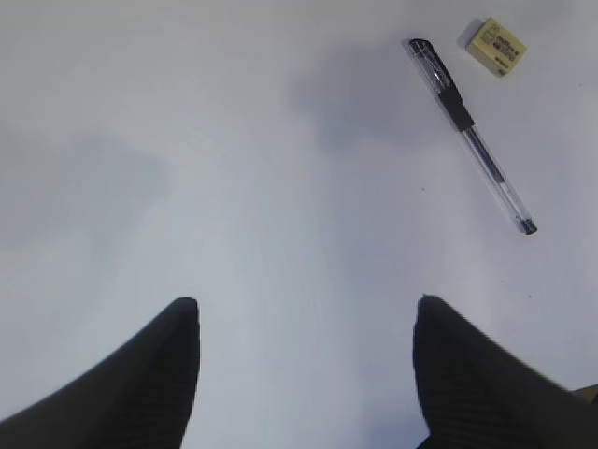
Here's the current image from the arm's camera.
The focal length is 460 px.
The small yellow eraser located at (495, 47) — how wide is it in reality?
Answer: approximately 32 mm
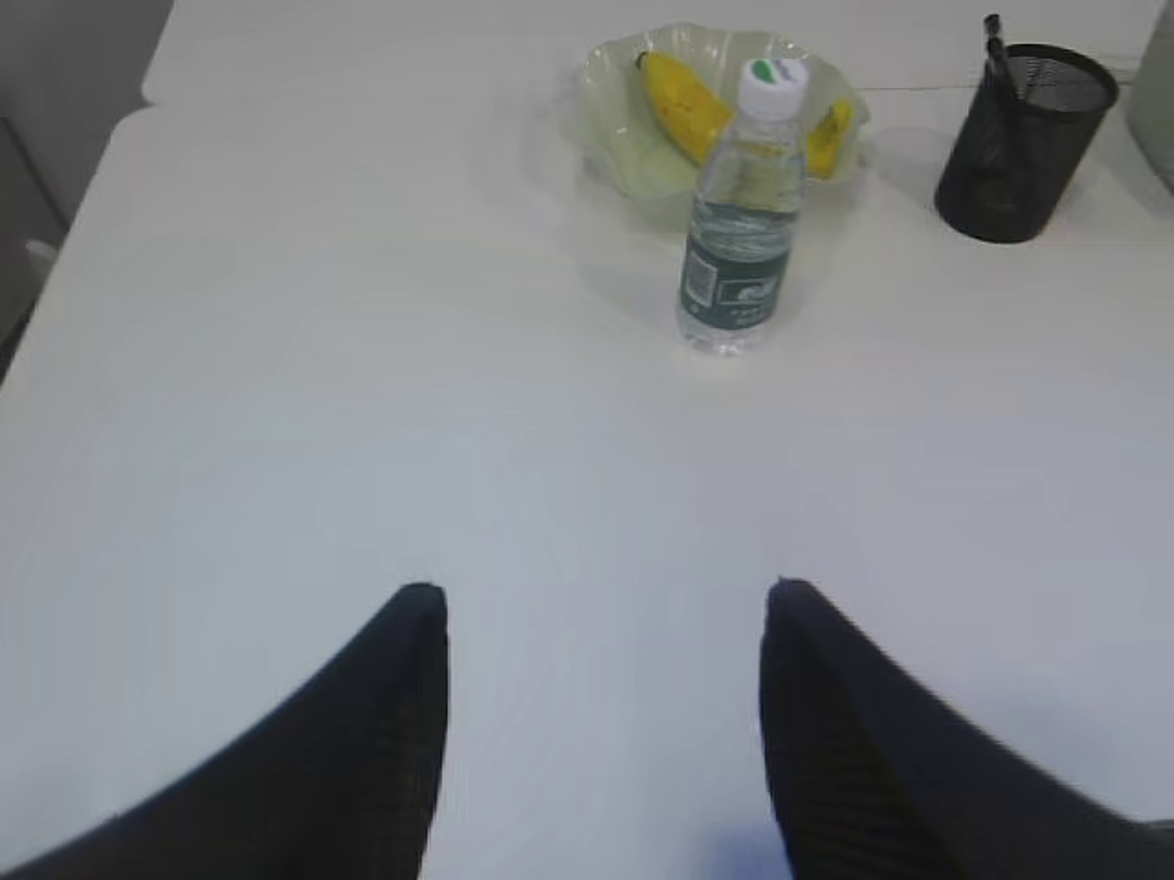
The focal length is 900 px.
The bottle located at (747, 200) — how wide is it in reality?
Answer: approximately 55 mm
